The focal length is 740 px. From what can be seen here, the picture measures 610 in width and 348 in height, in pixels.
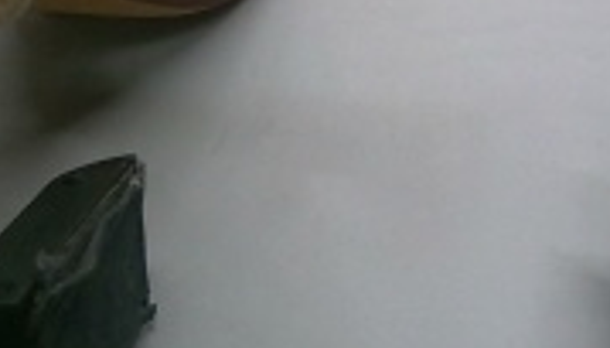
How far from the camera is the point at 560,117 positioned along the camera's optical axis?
5.14 inches

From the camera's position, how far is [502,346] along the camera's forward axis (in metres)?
0.11

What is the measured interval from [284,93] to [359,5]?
0.093ft

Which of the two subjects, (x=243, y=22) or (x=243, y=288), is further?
(x=243, y=22)

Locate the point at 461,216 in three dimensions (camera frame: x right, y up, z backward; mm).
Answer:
(25, -7, -119)

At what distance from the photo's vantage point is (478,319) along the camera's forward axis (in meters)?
0.11

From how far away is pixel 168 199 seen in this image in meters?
0.12

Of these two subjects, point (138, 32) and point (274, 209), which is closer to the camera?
point (274, 209)

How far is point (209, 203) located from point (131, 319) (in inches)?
1.34

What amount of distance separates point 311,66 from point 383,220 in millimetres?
36

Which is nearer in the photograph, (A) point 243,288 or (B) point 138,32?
(A) point 243,288

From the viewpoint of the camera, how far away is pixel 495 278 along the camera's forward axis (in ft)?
0.37

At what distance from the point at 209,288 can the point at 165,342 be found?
0.034 ft

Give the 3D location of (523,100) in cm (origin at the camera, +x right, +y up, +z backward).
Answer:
(4.0, 1.3, -13.3)

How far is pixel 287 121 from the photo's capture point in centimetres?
13.1

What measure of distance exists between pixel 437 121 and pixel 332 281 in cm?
3.7

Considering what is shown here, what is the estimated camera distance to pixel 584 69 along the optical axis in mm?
137

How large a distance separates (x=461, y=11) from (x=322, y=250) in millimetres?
62

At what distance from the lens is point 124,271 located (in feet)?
0.27

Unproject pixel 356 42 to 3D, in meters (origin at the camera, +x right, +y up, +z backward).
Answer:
(0.010, 0.025, -0.142)

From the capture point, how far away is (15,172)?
0.13m
